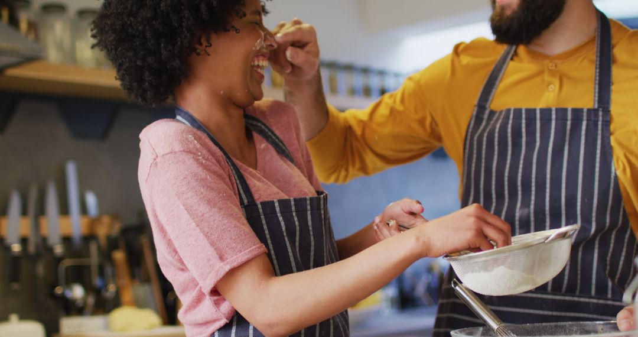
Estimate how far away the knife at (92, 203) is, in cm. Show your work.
Edges: (89, 189), (93, 217)
Real span across the line of sight ≈ 10.2 cm
Span in the image = √((93 - 89)² + (217 - 189)²) = 28 px
Focal length ≈ 750 px
Depth = focal length × real span / span in the image = 750 × 10.2 / 28 = 273.2 cm
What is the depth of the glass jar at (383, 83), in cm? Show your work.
Edges: (382, 72), (384, 94)
Real span across the line of sight ≈ 11.0 cm
Span in the image = √((384 - 382)² + (94 - 72)²) = 22 px
Depth = focal length × real span / span in the image = 750 × 11.0 / 22 = 375.0 cm
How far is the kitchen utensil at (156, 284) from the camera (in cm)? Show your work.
Edges: (143, 234), (165, 324)
Real span across the line of sight ≈ 33.1 cm
Span in the image = √((165 - 143)² + (324 - 234)²) = 93 px
Depth = focal length × real span / span in the image = 750 × 33.1 / 93 = 266.9 cm
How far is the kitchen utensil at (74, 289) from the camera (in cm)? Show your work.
Edges: (75, 257), (70, 314)
Real span across the line of sight ≈ 19.5 cm
Span in the image = √((75 - 70)² + (314 - 257)²) = 57 px
Depth = focal length × real span / span in the image = 750 × 19.5 / 57 = 256.6 cm
